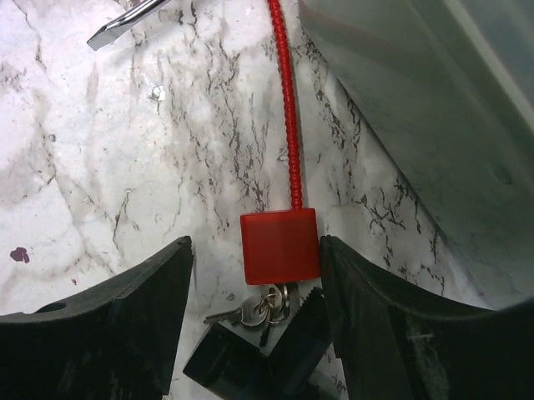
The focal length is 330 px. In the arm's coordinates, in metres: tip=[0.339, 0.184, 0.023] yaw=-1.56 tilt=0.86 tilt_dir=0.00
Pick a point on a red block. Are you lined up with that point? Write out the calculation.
Red block: pixel (280, 241)
Going straight down, the gripper lands at: (256, 245)
Error right in the picture ≈ 0.011 m
Error up in the picture ≈ 0.002 m
Picture right, in the arm's axes = (cos(yaw), sin(yaw)) = (cos(-1.56), sin(-1.56)) = (0.011, -1.000)
Picture up, in the arm's axes = (-sin(yaw), cos(yaw)) = (1.000, 0.011)
Move = error right · picture right + error up · picture up = 0.011 · (0.011, -1.000) + 0.002 · (1.000, 0.011) = (0.002, -0.011) m
Target = tip + move = (0.339, 0.184) + (0.002, -0.011) = (0.341, 0.173) m
Length of the move = √(0.002² + (-0.011)²) = 0.011 m
Lined up (within 0.02 m)? 0.011 < 0.02, so yes
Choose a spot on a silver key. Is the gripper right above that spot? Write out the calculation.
Silver key: pixel (249, 314)
Going straight down, the gripper lands at: (256, 245)
Error right in the picture ≈ -0.004 m
Error up in the picture ≈ -0.036 m
Picture right, in the arm's axes = (cos(yaw), sin(yaw)) = (cos(-1.56), sin(-1.56)) = (0.011, -1.000)
Picture up, in the arm's axes = (-sin(yaw), cos(yaw)) = (1.000, 0.011)
Move = error right · picture right + error up · picture up = -0.004 · (0.011, -1.000) + (-0.036) · (1.000, 0.011) = (-0.036, 0.004) m
Target = tip + move = (0.339, 0.184) + (-0.036, 0.004) = (0.303, 0.188) m
Length of the move = √((-0.036)² + 0.004²) = 0.036 m
Lined up (within 0.02 m)? 0.036 ≥ 0.02, so no
